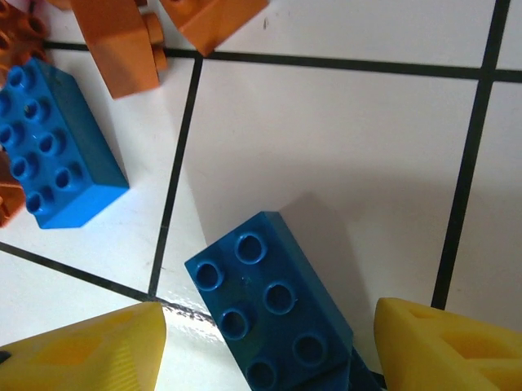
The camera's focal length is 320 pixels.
To move the view from the blue lego at pixel column 287, row 334 over to the orange-brown brick at pixel column 124, row 38, should the camera pan left or right?
A) right
B) left
B)
To list the orange-brown brick at pixel column 124, row 38 after the orange brick at pixel column 22, row 32 when naming things across the image from one edge to the other, which edge, right or left, do you begin at?
A) left
B) right
A)
Which would survive longer if the image were gradually cropped from the right: the blue lego at pixel column 287, row 334 or the orange brick at pixel column 22, row 32?
A) the orange brick
B) the blue lego
A)
Would the blue lego at pixel column 287, row 334 need a longer hook than the orange brick at pixel column 22, row 32 to pull it in to the camera?
A) no
B) yes
A)
